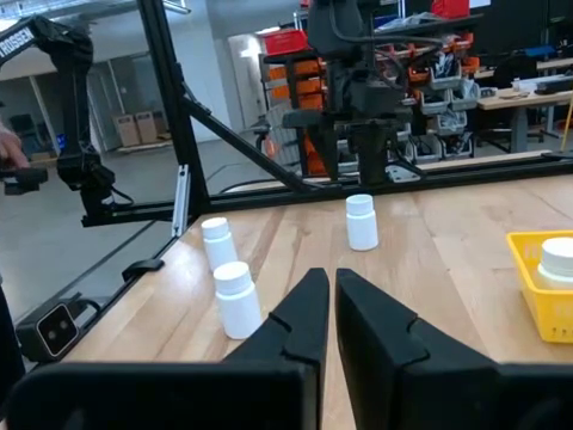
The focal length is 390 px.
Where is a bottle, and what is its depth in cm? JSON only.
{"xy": [239, 315], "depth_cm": 38.3}
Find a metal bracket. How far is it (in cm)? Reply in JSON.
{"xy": [184, 177], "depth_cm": 76.2}
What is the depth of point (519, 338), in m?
0.33
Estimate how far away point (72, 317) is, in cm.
42.9
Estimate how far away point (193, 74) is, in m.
4.67
